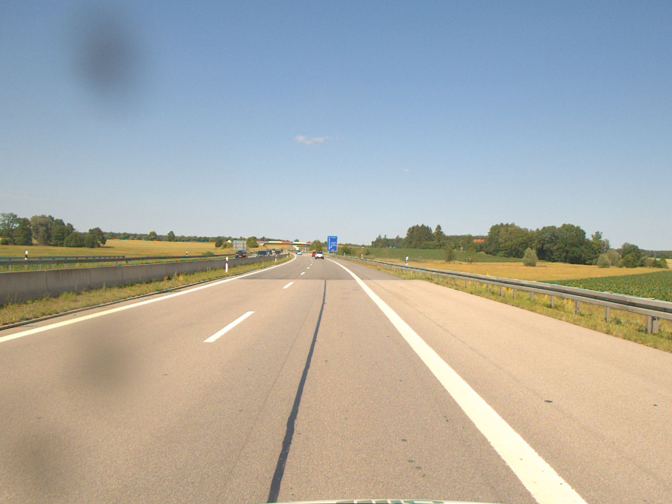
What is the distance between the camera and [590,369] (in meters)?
9.20

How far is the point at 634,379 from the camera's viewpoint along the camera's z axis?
8.46 m

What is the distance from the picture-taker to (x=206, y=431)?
5.91 meters

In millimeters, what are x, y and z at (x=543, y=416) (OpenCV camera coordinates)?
(1992, 1512, 6472)

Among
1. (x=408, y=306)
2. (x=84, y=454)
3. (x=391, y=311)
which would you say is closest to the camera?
(x=84, y=454)

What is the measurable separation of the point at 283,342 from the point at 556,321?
7114 mm

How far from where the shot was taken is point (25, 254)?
1813 inches

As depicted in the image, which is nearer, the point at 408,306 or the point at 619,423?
the point at 619,423

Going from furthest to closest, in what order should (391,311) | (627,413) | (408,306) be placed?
(408,306) > (391,311) > (627,413)

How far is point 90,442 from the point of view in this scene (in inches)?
218

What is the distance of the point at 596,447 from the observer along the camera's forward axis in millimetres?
5454

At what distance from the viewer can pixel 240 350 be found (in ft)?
35.9

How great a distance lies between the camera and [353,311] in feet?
59.7

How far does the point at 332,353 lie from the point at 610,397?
4392mm

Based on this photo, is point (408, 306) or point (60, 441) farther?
point (408, 306)

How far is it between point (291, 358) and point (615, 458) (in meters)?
5.83

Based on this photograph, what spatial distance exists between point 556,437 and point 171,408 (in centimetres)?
373

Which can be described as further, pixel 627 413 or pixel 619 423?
pixel 627 413

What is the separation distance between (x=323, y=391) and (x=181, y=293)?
761 inches

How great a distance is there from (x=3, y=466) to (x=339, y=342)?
734 centimetres

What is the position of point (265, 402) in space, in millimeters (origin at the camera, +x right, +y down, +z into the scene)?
(-741, 1507, 7159)

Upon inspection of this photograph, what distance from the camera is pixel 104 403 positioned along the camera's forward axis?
708 centimetres

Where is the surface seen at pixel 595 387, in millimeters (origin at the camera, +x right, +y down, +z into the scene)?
(3063, 1519, 7921)
